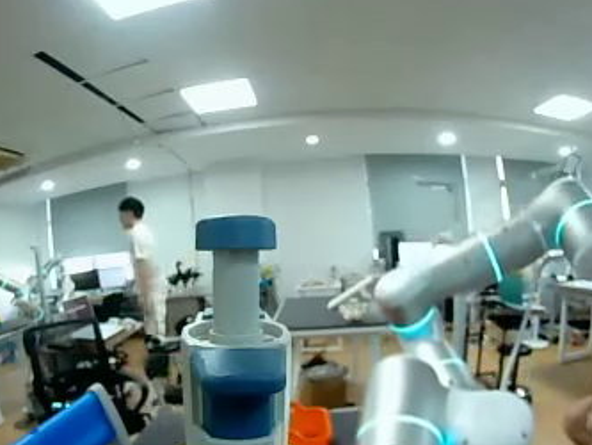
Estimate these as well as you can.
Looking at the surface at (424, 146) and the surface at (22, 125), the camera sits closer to the surface at (22, 125).
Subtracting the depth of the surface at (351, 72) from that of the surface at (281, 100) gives 58 centimeters.
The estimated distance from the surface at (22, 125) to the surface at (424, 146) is 500 centimeters.
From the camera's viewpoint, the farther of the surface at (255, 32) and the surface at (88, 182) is the surface at (88, 182).
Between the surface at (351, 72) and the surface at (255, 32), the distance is 107 centimeters.
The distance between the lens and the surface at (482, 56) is 264 centimeters.
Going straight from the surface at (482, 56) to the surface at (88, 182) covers 529 centimeters.
